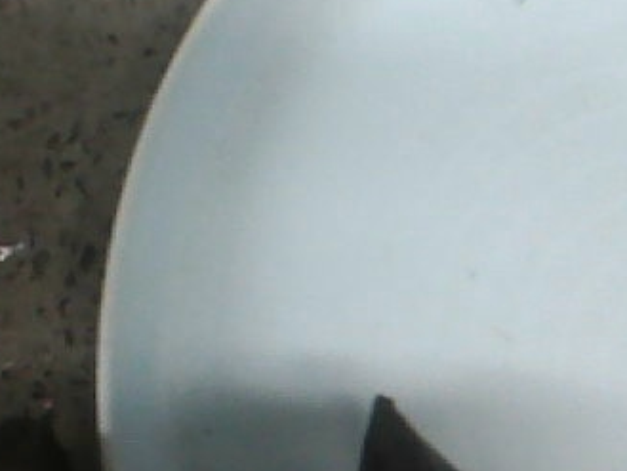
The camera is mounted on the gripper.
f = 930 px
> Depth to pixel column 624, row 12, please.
Pixel column 624, row 12 sits 16.2 centimetres from the camera.
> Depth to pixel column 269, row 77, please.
Pixel column 269, row 77 sits 13.6 centimetres from the camera.
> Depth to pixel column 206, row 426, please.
Pixel column 206, row 426 sits 13.0 centimetres from the camera.
